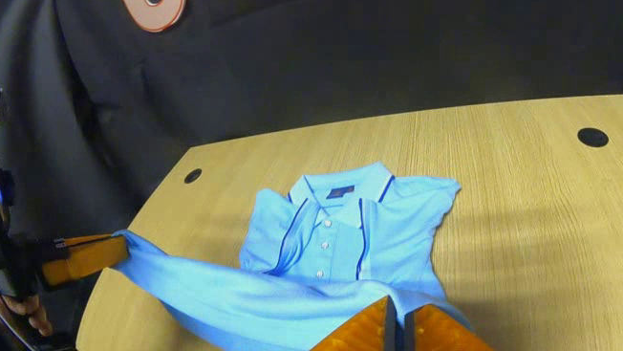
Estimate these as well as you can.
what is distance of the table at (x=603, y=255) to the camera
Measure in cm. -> About 19.7 centimeters.
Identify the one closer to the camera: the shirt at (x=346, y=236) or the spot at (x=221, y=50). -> That's the shirt at (x=346, y=236).
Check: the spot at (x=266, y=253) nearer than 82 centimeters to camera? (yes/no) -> yes
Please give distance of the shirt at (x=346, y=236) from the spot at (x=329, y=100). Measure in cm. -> Roughly 33.1 centimeters in a straight line.
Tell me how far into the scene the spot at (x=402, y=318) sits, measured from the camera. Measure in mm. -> Close to 115 millimeters.
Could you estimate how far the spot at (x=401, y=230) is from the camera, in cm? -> Roughly 34.2 centimeters.
